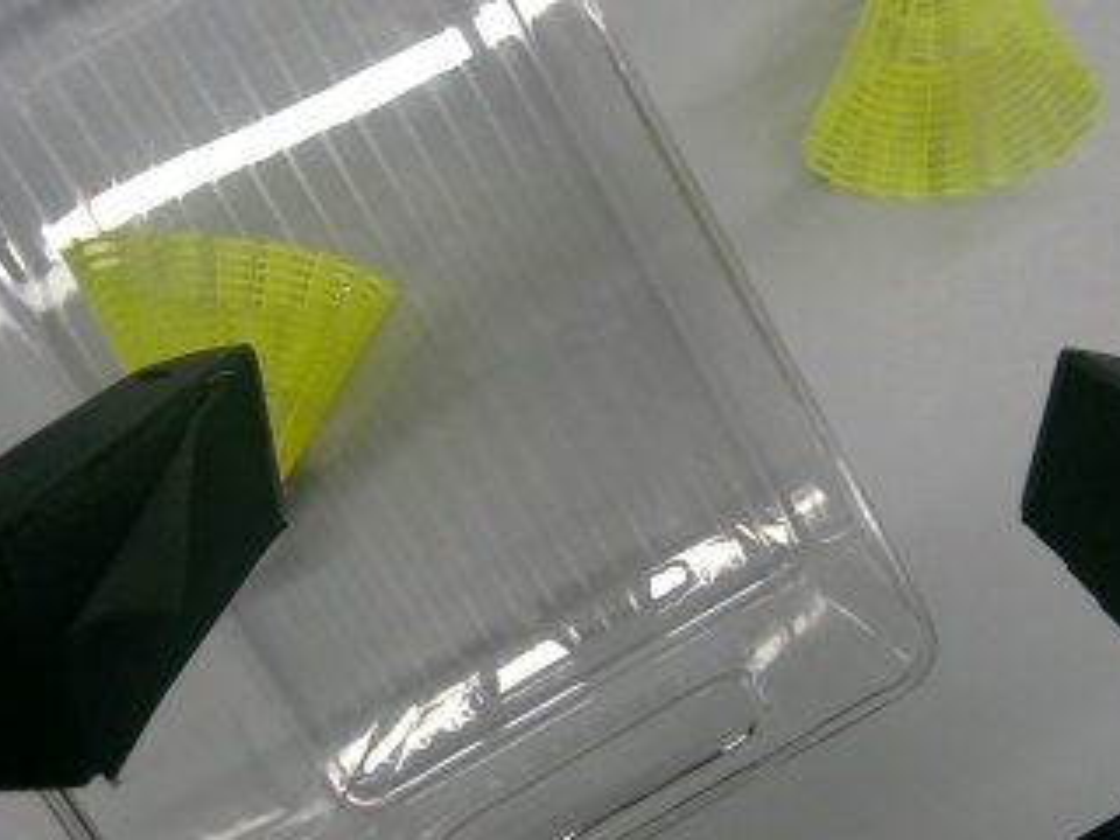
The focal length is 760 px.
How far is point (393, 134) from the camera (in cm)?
20.1
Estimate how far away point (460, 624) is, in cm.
21.5
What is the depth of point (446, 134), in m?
0.202
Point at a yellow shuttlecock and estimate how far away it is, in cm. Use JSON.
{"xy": [960, 96], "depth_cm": 20.3}
